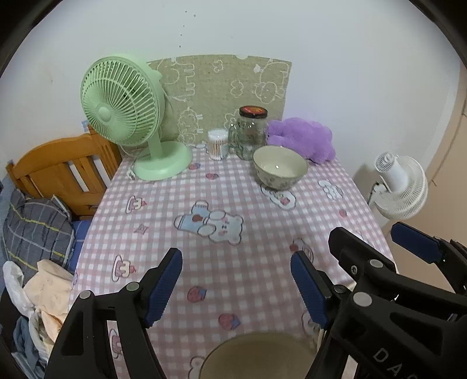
Q1. Suppose a depth sensor read the purple plush as exactly as far away as the green fan, and the reading for the green fan was accurate. Was the reading for the purple plush too low or too high?
a. too high
b. too low
A1. b

Q2. Which side of the green fan, right or left, should a spoon go if it must sit between the green fan and the purple plush in the picture?
a. left
b. right
A2. b

Q3. Relative to the green fan, is the camera's pointing error a rightward one?
a. yes
b. no
A3. a

